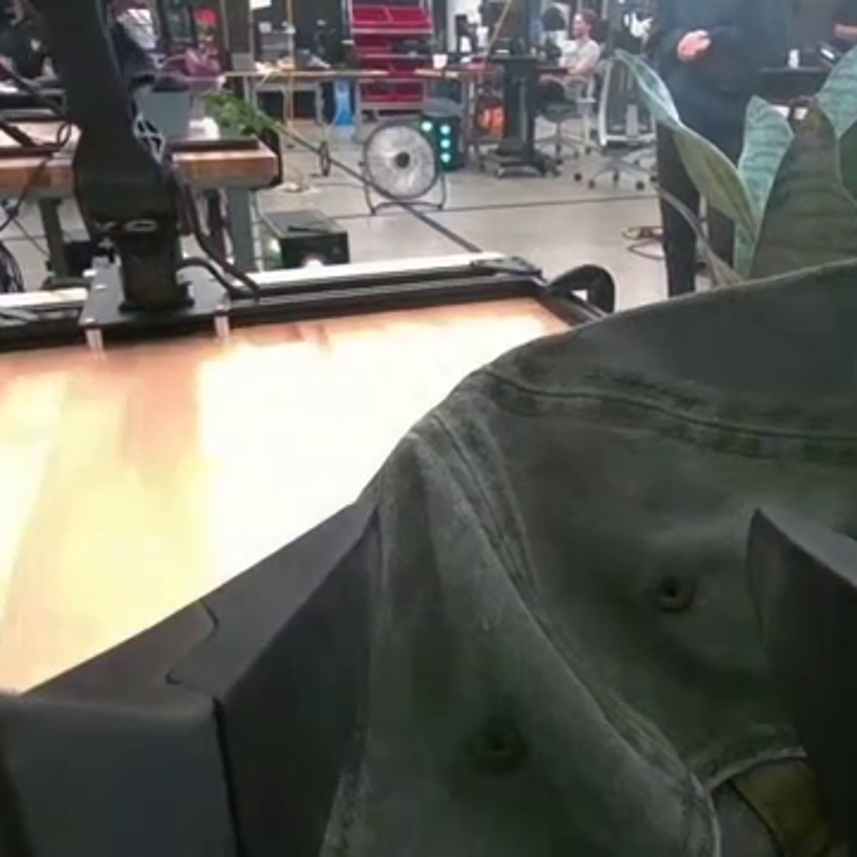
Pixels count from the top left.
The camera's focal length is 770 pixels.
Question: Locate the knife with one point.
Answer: not in view

